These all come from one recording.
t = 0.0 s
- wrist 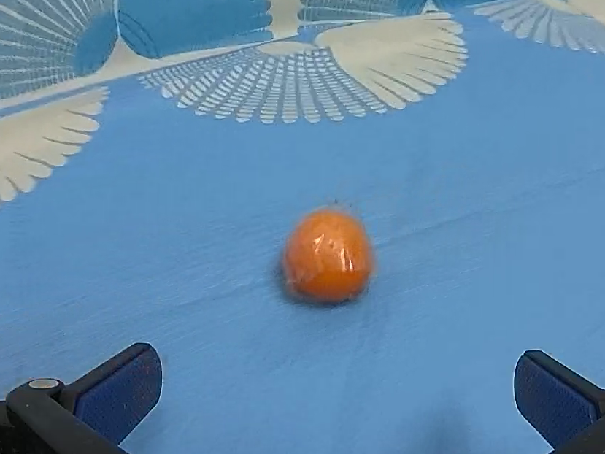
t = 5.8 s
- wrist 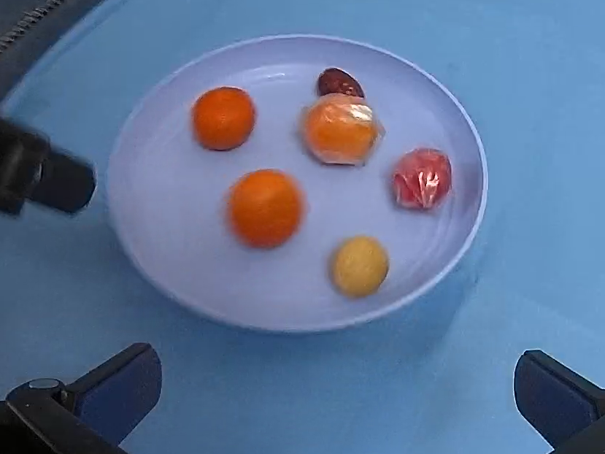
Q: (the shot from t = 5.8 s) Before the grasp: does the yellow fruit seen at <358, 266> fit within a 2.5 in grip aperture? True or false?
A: true
